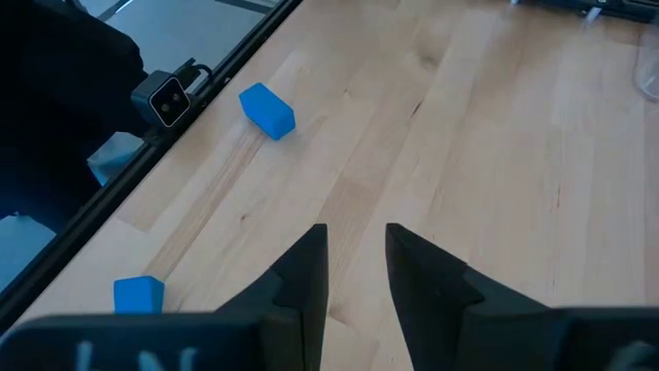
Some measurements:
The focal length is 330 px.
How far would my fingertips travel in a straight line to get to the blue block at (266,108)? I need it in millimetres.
The gap between the jaw tips and the blue block at (266,108) is about 285 mm.
